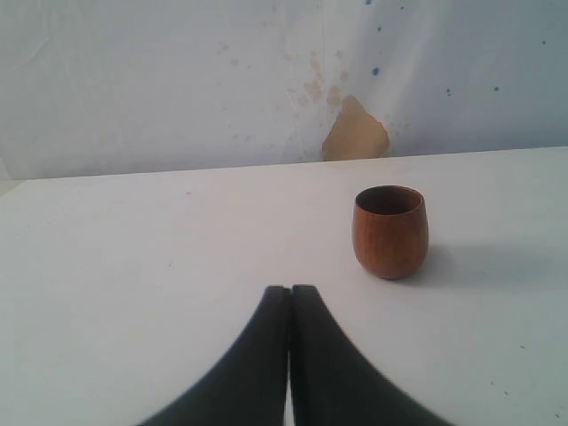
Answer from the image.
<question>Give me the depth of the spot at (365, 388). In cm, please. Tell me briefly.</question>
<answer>Roughly 7cm.</answer>
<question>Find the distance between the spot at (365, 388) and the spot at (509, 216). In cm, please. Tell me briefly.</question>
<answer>Roughly 52cm in a straight line.</answer>
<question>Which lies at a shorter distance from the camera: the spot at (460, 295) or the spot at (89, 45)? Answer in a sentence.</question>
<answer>The nearer one is the spot at (460, 295).</answer>
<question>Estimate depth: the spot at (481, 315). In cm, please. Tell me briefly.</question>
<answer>Estimated at 38cm.</answer>
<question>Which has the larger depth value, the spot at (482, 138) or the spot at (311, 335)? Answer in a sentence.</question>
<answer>The spot at (482, 138) is deeper.</answer>
